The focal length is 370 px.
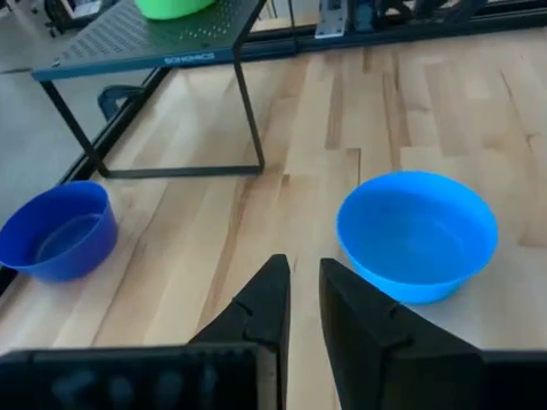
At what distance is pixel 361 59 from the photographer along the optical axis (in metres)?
0.588

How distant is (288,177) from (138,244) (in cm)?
18.1

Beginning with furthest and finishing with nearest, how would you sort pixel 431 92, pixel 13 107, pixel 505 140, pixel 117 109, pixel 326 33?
pixel 13 107 → pixel 326 33 → pixel 117 109 → pixel 431 92 → pixel 505 140

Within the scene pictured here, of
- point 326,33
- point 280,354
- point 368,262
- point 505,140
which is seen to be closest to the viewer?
point 280,354

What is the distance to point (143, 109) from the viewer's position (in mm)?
607

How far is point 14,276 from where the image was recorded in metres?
0.393

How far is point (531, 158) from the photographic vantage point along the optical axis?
0.376m

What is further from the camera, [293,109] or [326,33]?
[326,33]

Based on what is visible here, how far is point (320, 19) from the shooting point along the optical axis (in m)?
0.655

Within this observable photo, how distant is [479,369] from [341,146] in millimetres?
423

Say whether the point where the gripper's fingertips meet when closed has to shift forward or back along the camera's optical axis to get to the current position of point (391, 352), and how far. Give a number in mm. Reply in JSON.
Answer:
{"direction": "back", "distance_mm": 51}

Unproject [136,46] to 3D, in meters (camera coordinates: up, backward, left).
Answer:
(0.165, -0.382, 0.142)

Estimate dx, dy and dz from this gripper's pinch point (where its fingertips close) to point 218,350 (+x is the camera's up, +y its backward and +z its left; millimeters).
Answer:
(6, 73, 16)

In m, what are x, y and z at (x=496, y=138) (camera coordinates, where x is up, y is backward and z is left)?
(0.074, -0.408, -0.247)

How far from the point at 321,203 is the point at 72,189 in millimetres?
281

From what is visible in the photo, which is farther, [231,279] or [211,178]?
[211,178]

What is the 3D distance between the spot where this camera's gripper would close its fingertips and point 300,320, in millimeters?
205

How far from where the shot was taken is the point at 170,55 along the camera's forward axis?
0.350 metres

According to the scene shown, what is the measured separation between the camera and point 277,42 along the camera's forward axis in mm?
653

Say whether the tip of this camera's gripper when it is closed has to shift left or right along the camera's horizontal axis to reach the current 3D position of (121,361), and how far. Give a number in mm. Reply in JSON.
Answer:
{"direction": "left", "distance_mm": 25}

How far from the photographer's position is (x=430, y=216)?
0.340 m

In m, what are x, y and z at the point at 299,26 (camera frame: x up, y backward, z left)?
(0.329, -0.681, -0.047)

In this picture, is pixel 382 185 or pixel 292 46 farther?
pixel 292 46

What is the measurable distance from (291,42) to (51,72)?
0.395 metres

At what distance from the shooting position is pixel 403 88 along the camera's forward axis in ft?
1.677

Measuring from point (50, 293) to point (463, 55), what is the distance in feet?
2.021

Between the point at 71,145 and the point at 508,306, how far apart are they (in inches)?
99.85
